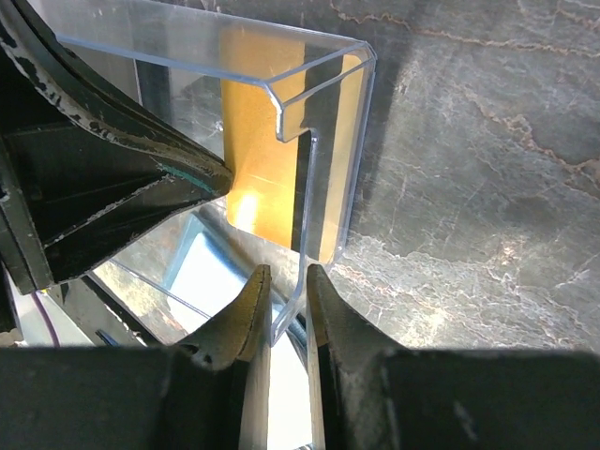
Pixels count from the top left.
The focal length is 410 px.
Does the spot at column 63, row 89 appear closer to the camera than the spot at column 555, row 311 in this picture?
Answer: Yes.
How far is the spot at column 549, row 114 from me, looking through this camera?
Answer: 116 millimeters.
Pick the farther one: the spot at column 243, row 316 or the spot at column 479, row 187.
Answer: The spot at column 479, row 187.
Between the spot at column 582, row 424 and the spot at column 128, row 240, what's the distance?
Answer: 150 millimeters.
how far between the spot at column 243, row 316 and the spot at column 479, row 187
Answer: 92 millimeters.
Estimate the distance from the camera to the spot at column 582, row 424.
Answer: 30 millimeters.
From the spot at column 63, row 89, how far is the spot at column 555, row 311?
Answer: 163 millimeters.
